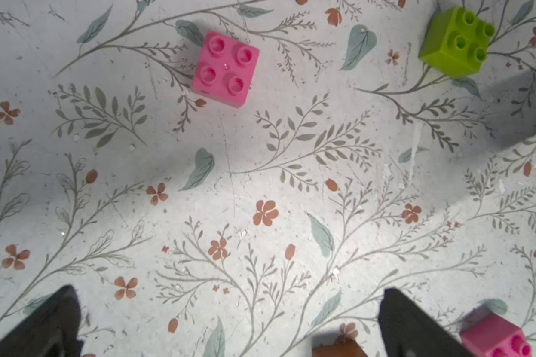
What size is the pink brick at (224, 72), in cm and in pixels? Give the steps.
Actual size ≈ 3.3 cm
Endpoints: (216, 100), (234, 40)
Size in pixels = √((234 − 216)² + (100 − 40)²) = 63 px
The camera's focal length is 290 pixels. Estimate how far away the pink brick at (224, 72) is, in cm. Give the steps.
Depth = focal length × actual size / size in pixels = 290 × 3.3 / 63 = 15.2 cm
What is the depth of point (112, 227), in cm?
17.1
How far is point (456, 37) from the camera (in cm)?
18.1
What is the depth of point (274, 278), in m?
0.186
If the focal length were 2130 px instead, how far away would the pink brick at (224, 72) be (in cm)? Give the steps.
Depth = focal length × actual size / size in pixels = 2130 × 3.3 / 63 = 111.6 cm
